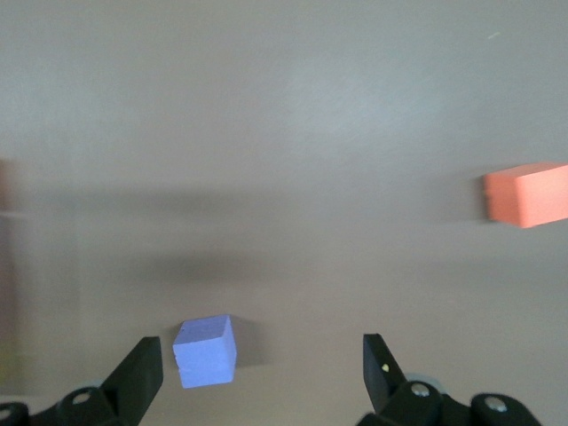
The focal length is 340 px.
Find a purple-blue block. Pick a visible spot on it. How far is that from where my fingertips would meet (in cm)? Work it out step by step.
Where the fingertips would meet: at (263, 339), depth ~ 16.4 cm
Purple-blue block: at (204, 345), depth ~ 39.4 cm
Forward = object depth - fingertip depth = 39.4 - 16.4 = 23.0 cm
Right of the fingertips ~ -8.3 cm
Down from the fingertips ~ 9.1 cm
Total distance = sqrt(forward**2 + right**2 + down**2) = sqrt(23.0**2 + (-8.3)**2 + 9.1**2) = 26.1 cm
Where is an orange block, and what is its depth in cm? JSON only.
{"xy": [527, 195], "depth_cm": 36.7}
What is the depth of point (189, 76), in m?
0.391
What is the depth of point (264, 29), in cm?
38.4
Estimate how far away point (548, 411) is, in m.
0.487
